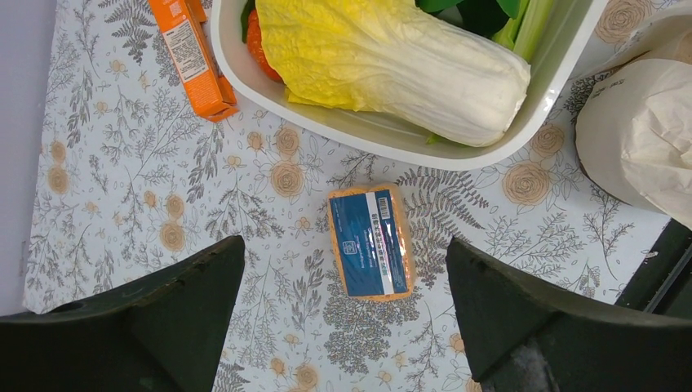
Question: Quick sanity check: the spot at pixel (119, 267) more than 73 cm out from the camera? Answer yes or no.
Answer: No.

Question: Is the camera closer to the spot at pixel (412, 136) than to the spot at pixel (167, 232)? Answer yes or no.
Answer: Yes.

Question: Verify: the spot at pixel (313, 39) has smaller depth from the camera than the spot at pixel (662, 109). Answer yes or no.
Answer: No.

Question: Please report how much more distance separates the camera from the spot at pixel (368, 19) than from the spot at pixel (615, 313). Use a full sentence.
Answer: The difference in camera distance, the spot at pixel (368, 19) minus the spot at pixel (615, 313), is 17 cm.

